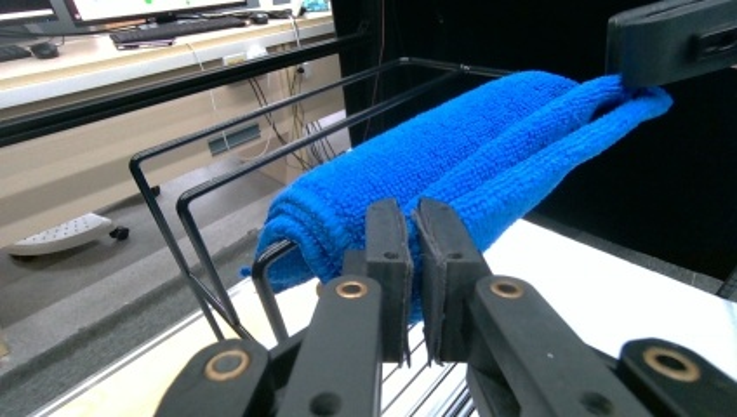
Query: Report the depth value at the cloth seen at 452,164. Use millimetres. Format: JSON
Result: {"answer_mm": 117}
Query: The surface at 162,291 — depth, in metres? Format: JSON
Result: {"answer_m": 1.335}
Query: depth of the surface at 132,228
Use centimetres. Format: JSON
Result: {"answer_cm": 164.2}
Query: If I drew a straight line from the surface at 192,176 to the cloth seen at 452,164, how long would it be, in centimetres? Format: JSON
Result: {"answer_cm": 210.7}
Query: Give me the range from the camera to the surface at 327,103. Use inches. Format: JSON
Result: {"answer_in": 66.9}
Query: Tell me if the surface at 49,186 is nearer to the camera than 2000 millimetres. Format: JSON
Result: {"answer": true}
